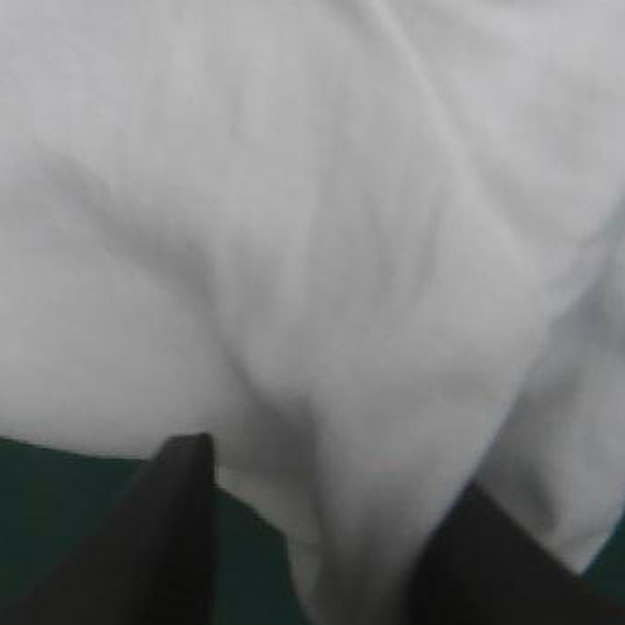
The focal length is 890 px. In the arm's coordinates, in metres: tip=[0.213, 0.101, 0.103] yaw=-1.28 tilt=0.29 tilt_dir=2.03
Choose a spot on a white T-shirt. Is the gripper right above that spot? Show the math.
White T-shirt: at (293, 165)
Going straight down, the gripper lands at: (313, 449)
Gap right in the image ≈ -0.007 m
Gap up in the image ≈ 0.041 m
Image right, in the arm's axes = (cos(yaw), sin(yaw)) = (cos(-1.28), sin(-1.28)) = (0.287, -0.958)
Image up, in the arm's axes = (-sin(yaw), cos(yaw)) = (0.958, 0.287)
Move = gap right × image right + gap up × image up = -0.007 × (0.287, -0.958) + 0.041 × (0.958, 0.287) = (0.037, 0.018) m
Goal = tip + move = (0.213, 0.101) + (0.037, 0.018) = (0.250, 0.119) m
Length of the move = √(0.037² + 0.018²) = 0.041 m
Lined up (within 0.02 m)? 0.041 ≥ 0.02, so no
